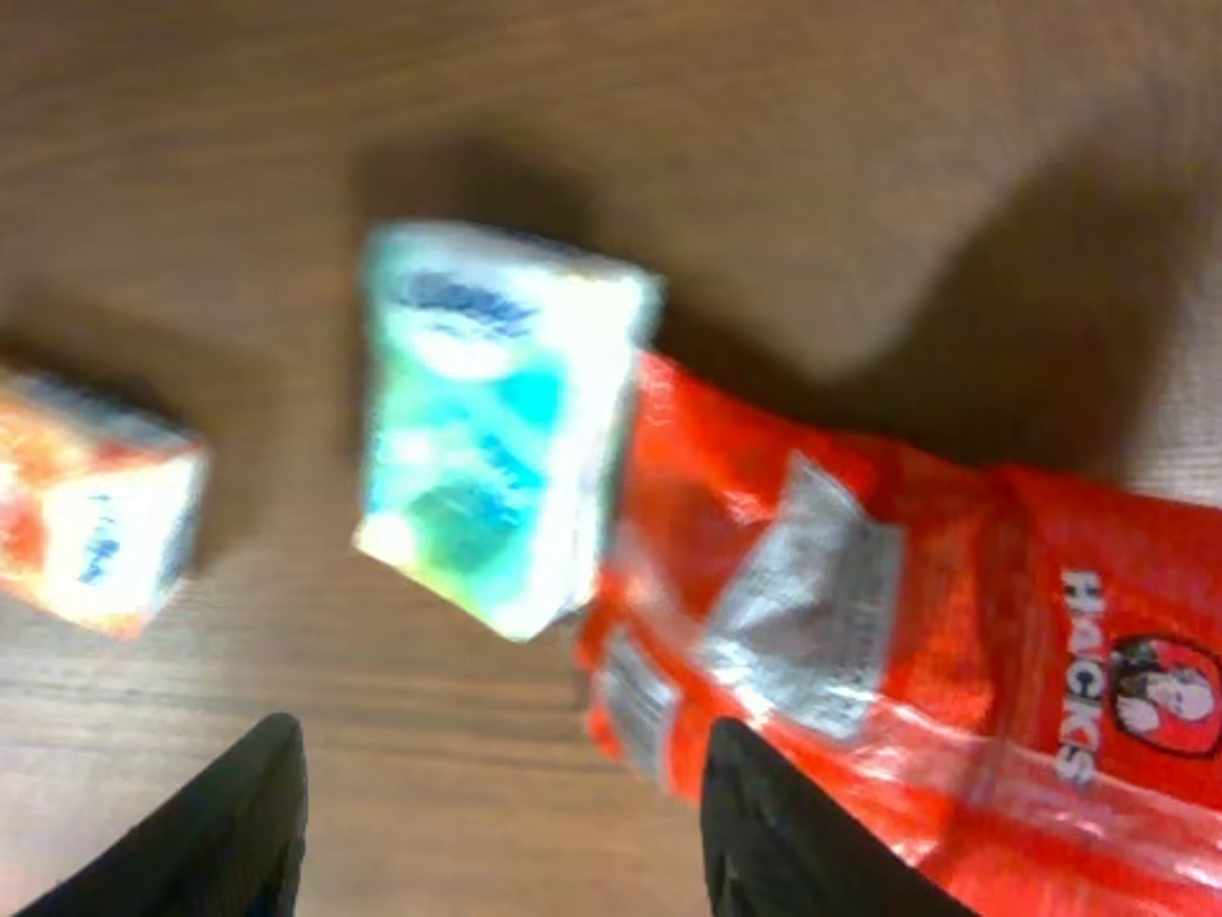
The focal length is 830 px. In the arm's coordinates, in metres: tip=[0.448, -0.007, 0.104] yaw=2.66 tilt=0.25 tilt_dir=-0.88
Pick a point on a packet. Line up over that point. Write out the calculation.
Packet: at (464, 475)
Going straight down, the gripper lands at: (609, 450)
Offset right in the picture ≈ -0.025 m
Offset up in the picture ≈ 0.006 m (as if seen from straight overhead; perspective puts the point's pixel below the landing spot)
Picture right, in the arm's axes = (cos(yaw), sin(yaw)) = (cos(2.66), sin(2.66)) = (-0.886, 0.463)
Picture up, in the arm's axes = (-sin(yaw), cos(yaw)) = (-0.463, -0.886)
Move = offset right * picture right + offset up * picture up = -0.025 * (-0.886, 0.463) + 0.006 * (-0.463, -0.886) = (0.019, -0.017) m
Target = tip + move = (0.448, -0.007) + (0.019, -0.017) = (0.467, -0.024) m
Distance to move = sqrt(0.019^2 + (-0.017)^2) = 0.025 m
Lined up to begin with (within 0.02 m)? 0.025 >= 0.02, so no
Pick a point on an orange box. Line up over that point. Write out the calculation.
Orange box: at (44, 482)
Going straight down, the gripper lands at: (609, 450)
Offset right in the picture ≈ -0.137 m
Offset up in the picture ≈ -0.011 m
Picture right, in the arm's axes = (cos(yaw), sin(yaw)) = (cos(2.66), sin(2.66)) = (-0.886, 0.463)
Picture up, in the arm's axes = (-sin(yaw), cos(yaw)) = (-0.463, -0.886)
Move = offset right * picture right + offset up * picture up = -0.137 * (-0.886, 0.463) + (-0.011) * (-0.463, -0.886) = (0.126, -0.054) m
Target = tip + move = (0.448, -0.007) + (0.126, -0.054) = (0.574, -0.061) m
Distance to move = sqrt(0.126^2 + (-0.054)^2) = 0.137 m
Lined up to begin with (within 0.02 m)? 0.137 >= 0.02, so no
